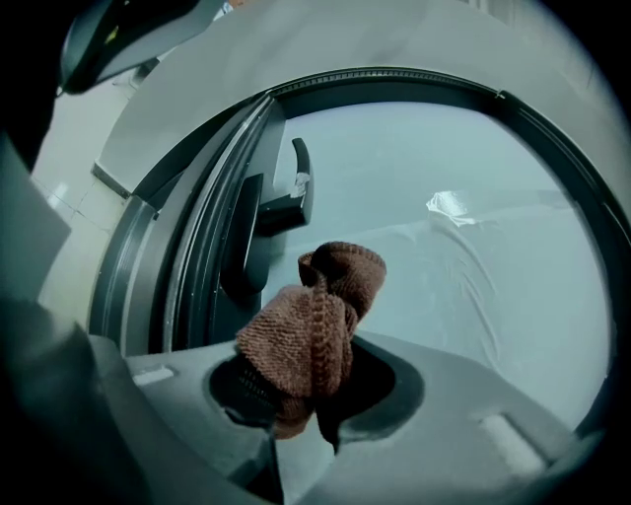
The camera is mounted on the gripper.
Prompt: Next: depth of the spot at (430, 145) minus depth of the spot at (285, 206).
Response: Around 71 millimetres.

Prompt: How much distance separates the camera from the cloth at (315, 330)?
Response: Around 57 millimetres.

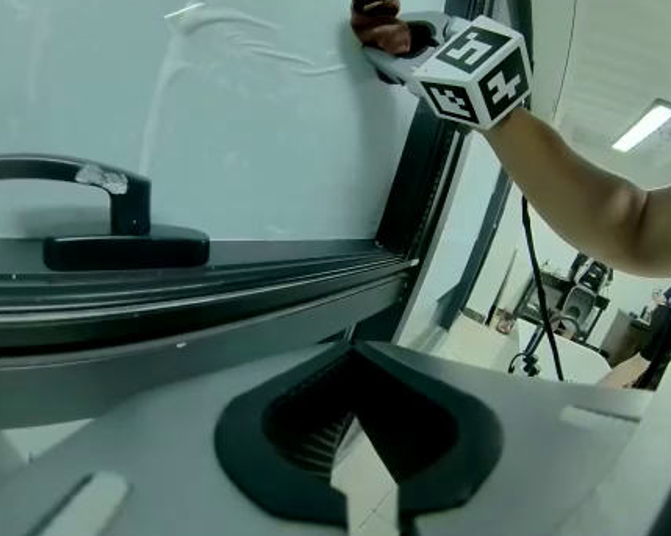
Prompt: Next: depth of the spot at (462, 347) minus depth of the spot at (186, 308).
Response: Around 1865 millimetres.

Prompt: How much distance separates the camera from the spot at (310, 192)?
Response: Around 291 millimetres.

